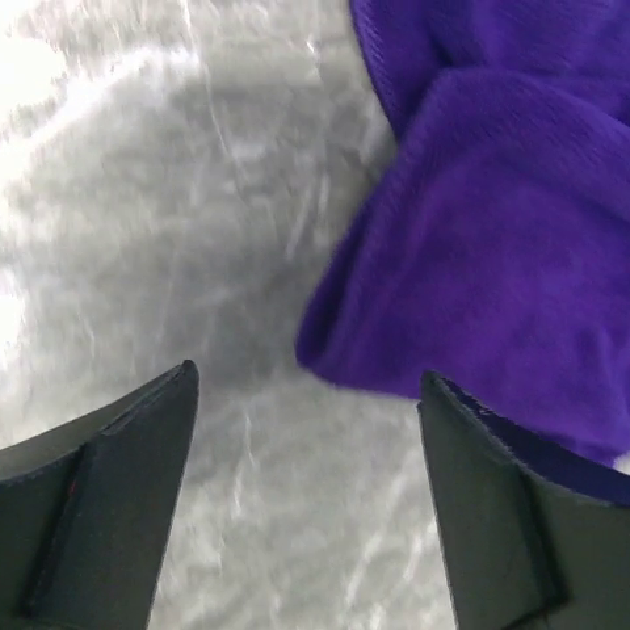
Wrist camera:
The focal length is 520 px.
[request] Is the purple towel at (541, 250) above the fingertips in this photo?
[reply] Yes.
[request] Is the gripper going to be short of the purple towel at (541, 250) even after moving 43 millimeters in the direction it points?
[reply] Yes.
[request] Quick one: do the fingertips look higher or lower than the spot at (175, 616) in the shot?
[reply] Higher.
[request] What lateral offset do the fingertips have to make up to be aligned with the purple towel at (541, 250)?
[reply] 86 millimeters right.
